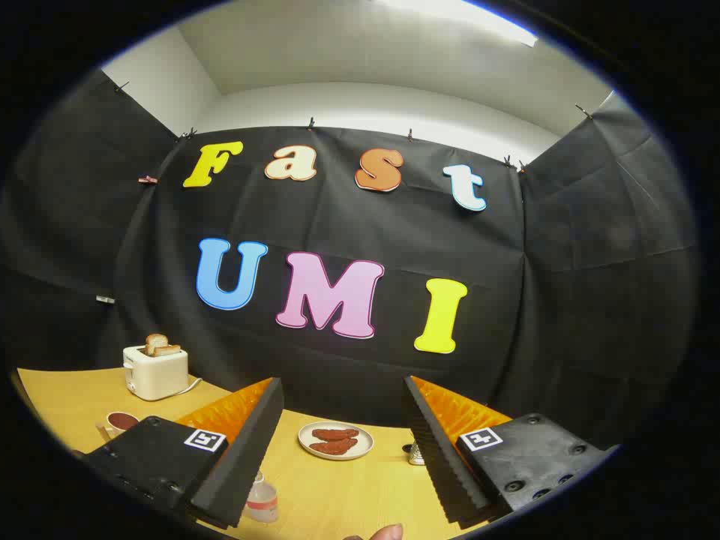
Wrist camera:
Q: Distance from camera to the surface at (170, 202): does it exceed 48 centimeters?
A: Yes
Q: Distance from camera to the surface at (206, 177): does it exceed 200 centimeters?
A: No
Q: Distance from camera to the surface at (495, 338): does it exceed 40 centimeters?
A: Yes
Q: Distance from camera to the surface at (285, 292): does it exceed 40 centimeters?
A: Yes
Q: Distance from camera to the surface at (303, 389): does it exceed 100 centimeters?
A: No
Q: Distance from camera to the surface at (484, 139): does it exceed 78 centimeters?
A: Yes
